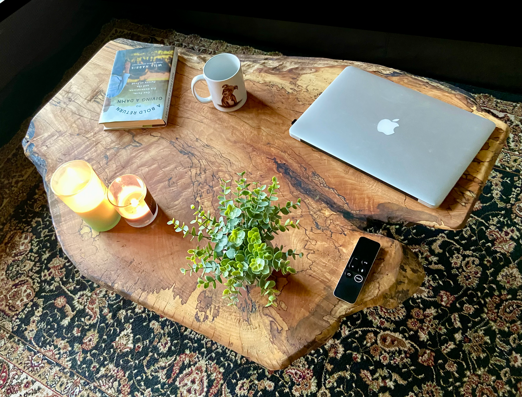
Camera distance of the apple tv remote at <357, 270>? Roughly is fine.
80cm
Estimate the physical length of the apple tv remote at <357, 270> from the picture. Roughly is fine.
11cm
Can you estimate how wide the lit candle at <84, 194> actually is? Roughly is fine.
8cm
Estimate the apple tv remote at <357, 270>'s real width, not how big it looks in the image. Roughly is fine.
4cm
